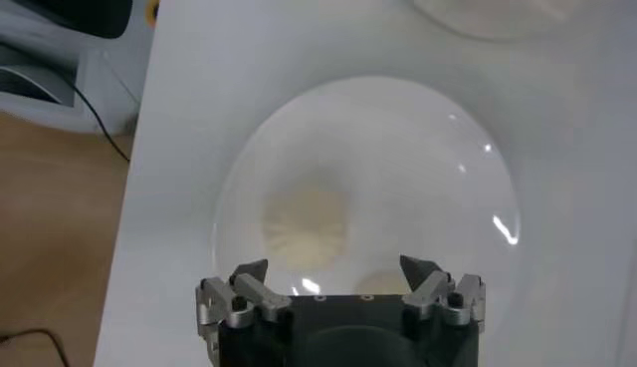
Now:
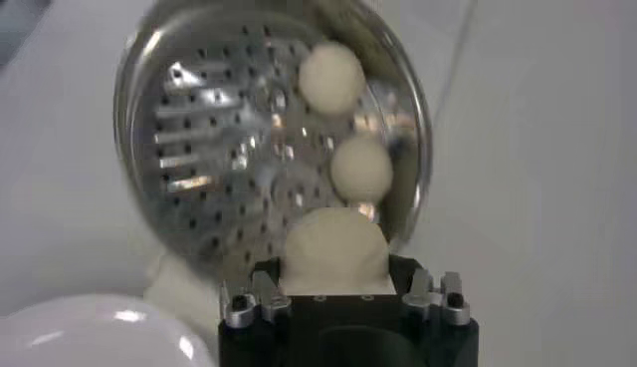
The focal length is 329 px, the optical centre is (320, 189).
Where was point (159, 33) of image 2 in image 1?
out of view
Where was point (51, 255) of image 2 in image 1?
[299, 54]
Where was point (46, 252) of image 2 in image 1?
[293, 51]
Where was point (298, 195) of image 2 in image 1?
out of view
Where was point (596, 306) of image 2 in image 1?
out of view
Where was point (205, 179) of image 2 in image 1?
out of view
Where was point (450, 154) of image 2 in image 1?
out of view
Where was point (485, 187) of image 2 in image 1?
out of view
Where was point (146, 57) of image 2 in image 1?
out of view
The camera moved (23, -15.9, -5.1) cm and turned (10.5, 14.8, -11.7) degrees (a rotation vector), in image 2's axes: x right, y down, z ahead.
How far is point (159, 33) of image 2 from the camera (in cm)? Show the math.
In image 1: out of view, so can't triangulate
Depth by eye ≈ 26.3 cm
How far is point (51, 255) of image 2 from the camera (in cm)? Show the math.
In image 1: (299, 54)
Lens distortion: small
Without the rotation = (299, 54) rotated by (-10.5, -14.8, 11.7) degrees = (236, 106)
Disparity in x = 236 - 51 = 185 px
Pixels from centre = 236 - 320 = -84 px
Depth = (focal length * move right - pixels from centre * move ahead) / disparity = (329 * 23 - (-84) * (-5.1)) / 185 = (7567 - 428.4) / 185 = 7138.6 / 185 = 38.6 cm
